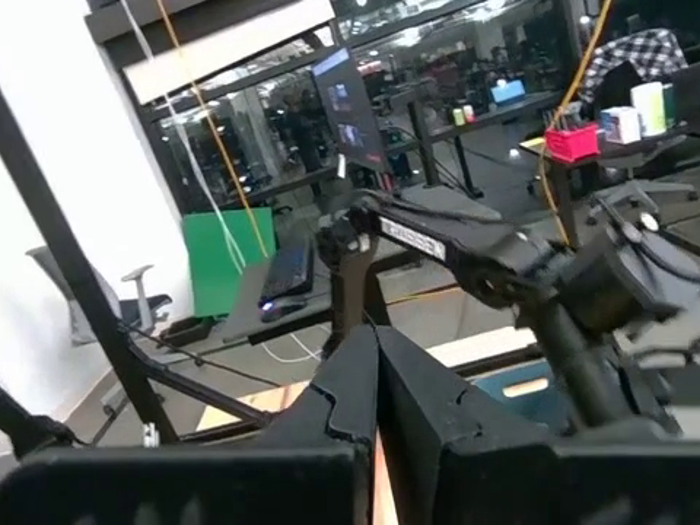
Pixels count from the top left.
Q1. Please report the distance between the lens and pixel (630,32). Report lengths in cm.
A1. 354.1

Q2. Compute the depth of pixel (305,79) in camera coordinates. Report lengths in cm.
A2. 374.4

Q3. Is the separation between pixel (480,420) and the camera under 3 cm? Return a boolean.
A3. False

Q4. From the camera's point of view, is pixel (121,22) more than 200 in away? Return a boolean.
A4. False

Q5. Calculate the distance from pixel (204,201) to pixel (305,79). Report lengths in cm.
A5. 132.6

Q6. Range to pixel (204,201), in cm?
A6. 405.1

